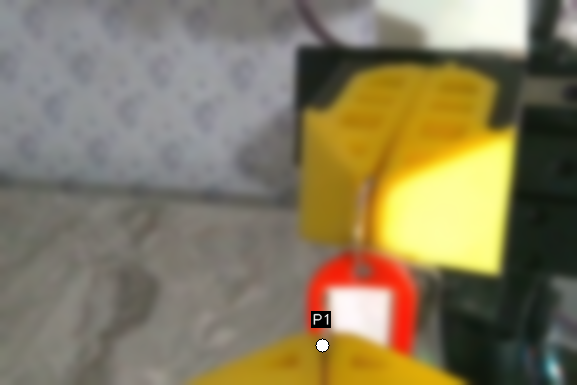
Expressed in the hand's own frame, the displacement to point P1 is 0 mm right, 10 mm up and 6 mm back.
